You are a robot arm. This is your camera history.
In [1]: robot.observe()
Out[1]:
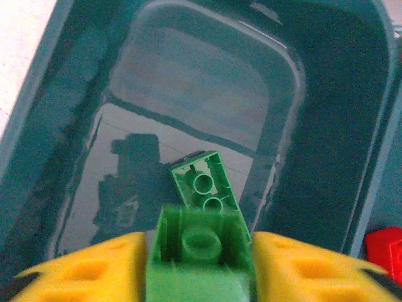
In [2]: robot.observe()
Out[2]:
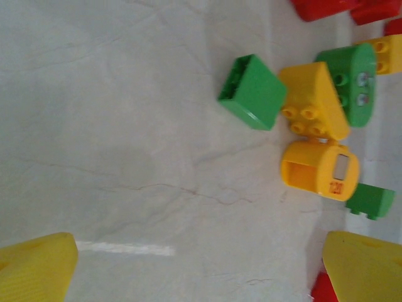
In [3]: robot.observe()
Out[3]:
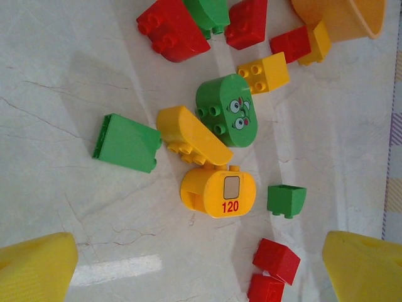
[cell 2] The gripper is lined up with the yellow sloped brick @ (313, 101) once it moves 7 cm right and 3 cm up.
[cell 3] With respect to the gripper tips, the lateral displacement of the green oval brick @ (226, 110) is 2 cm right.
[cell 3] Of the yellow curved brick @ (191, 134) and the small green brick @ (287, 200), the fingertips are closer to the yellow curved brick.
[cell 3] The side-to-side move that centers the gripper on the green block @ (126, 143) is 5 cm left.
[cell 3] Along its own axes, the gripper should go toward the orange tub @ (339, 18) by 17 cm right and 9 cm up.
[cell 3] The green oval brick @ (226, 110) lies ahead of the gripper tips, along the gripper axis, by 13 cm.
